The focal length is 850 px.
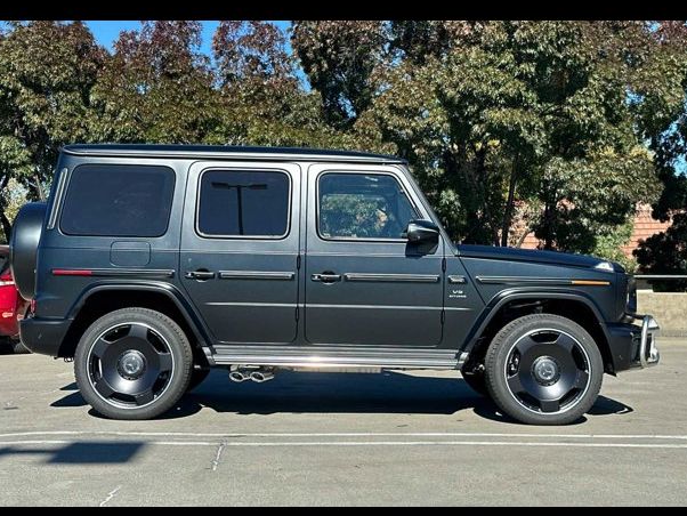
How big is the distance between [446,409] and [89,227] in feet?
11.7

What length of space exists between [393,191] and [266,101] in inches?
498

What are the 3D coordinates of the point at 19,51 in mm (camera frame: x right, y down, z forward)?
(-6628, -4220, 17375)

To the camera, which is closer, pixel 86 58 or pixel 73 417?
pixel 73 417

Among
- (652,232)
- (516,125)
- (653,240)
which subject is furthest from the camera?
(652,232)

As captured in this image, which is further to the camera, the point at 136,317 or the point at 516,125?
the point at 516,125

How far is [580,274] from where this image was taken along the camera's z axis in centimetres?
692

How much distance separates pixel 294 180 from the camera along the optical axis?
7.07 meters

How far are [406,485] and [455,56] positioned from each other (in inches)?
450

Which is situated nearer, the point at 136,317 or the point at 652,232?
the point at 136,317

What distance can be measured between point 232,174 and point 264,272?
888 mm

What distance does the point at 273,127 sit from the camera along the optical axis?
647 inches

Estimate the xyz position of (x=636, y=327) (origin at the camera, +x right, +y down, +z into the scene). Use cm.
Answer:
(244, 58, 710)

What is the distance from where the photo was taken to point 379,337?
695 cm

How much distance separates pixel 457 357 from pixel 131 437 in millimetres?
2648

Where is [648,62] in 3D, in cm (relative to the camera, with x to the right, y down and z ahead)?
(608, -390, 1699)

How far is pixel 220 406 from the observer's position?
25.6 ft

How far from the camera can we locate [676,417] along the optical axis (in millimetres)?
7530

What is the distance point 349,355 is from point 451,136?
9.07 meters

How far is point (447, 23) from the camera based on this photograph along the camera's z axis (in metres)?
16.7

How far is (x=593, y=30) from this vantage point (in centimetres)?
1650

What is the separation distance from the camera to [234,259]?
22.7 ft

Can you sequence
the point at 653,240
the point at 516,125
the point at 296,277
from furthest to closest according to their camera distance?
the point at 653,240 → the point at 516,125 → the point at 296,277
